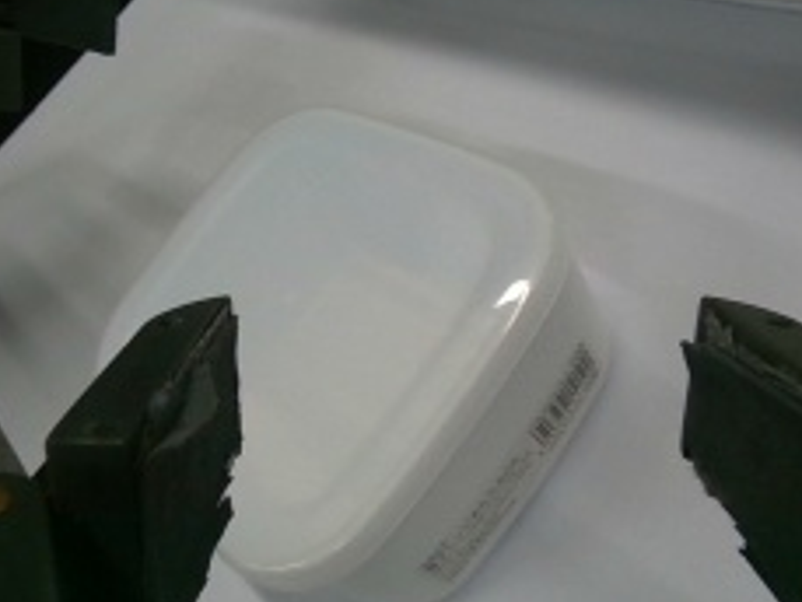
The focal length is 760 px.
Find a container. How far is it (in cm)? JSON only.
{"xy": [376, 323], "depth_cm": 18.0}
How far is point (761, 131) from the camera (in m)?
0.226
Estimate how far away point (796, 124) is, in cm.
22.1
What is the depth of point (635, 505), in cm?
19.3
